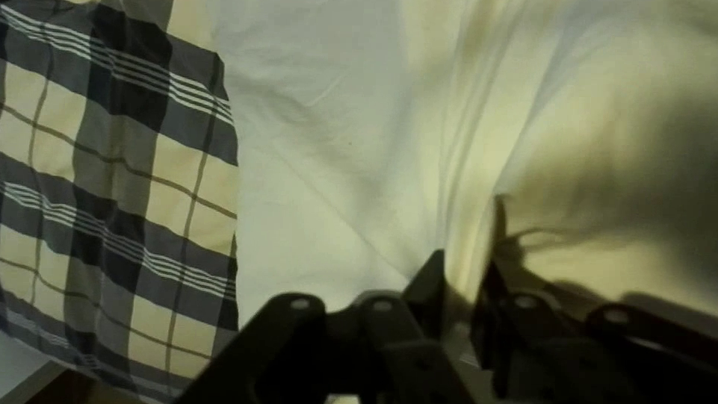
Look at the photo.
How far back from the lens is the spot at pixel [13, 380] (millimetres)? Answer in a sentence.
Answer: The camera sees the spot at pixel [13, 380] at a depth of 1288 millimeters.
What distance separates the spot at pixel [237, 371] from the camera (millimetres)? Answer in a sentence.
Answer: The depth of the spot at pixel [237, 371] is 101 millimeters.
depth of the spot at pixel [551, 305]
In millimetres, please. Answer in a sentence.
Answer: The depth of the spot at pixel [551, 305] is 132 millimeters.
How far is the spot at pixel [10, 214] located from the spot at pixel [16, 242] (millimetres)? Answer in a sentence.
Answer: The distance from the spot at pixel [10, 214] to the spot at pixel [16, 242] is 57 millimeters.
What's the range from the camera to the spot at pixel [10, 214] (millimetres)? Answer in a sentence.
Answer: The spot at pixel [10, 214] is at a depth of 1016 millimeters.
What is the direct line distance between the spot at pixel [237, 371] and the spot at pixel [551, 305] (millimetres)? Answer in a sentence.
Answer: The real-world distance between the spot at pixel [237, 371] and the spot at pixel [551, 305] is approximately 76 millimeters.
